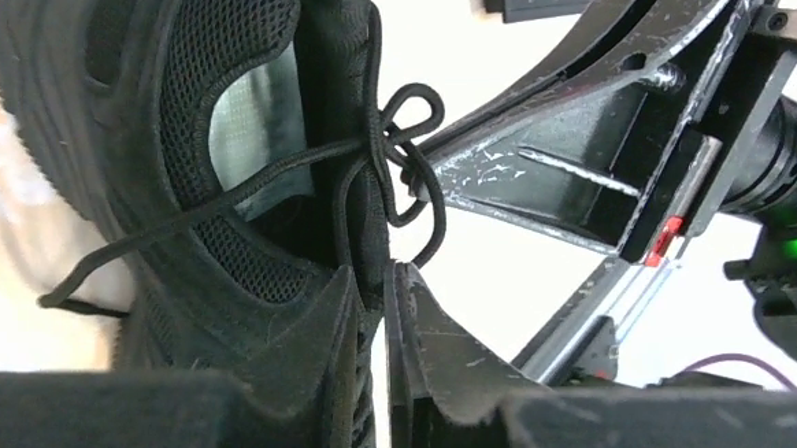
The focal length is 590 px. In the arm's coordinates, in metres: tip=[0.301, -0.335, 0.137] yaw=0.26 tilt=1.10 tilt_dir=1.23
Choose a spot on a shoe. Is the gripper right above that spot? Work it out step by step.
Shoe: at (169, 7)
Spot straight below the gripper: (147, 240)
Offset right in the picture ≈ -0.040 m (as if seen from straight overhead; perspective puts the point's pixel right of the landing spot)
Offset up in the picture ≈ 0.063 m
Picture right, in the arm's axes = (cos(yaw), sin(yaw)) = (cos(0.26), sin(0.26)) = (0.966, 0.257)
Picture up, in the arm's axes = (-sin(yaw), cos(yaw)) = (-0.257, 0.966)
Move = offset right * picture right + offset up * picture up = -0.040 * (0.966, 0.257) + 0.063 * (-0.257, 0.966) = (-0.055, 0.051) m
New position = tip + move = (0.301, -0.335) + (-0.055, 0.051) = (0.246, -0.284) m
Length of the move = sqrt((-0.055)^2 + 0.051^2) = 0.075 m
Lined up (within 0.02 m)? 0.075 >= 0.02, so no
